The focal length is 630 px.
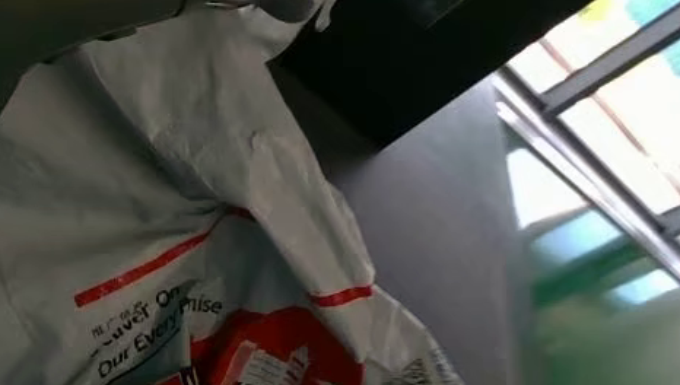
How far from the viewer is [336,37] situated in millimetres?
400

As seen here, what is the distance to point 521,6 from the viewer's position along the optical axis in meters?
0.36

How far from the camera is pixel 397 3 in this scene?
37.4 centimetres

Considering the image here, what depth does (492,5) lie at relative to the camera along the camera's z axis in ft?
1.19

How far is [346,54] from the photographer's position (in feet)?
1.34

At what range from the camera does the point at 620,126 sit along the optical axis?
268.0 cm

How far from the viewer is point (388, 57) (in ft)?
1.32

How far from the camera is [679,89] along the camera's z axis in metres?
2.54

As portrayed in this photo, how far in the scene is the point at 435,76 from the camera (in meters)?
0.41
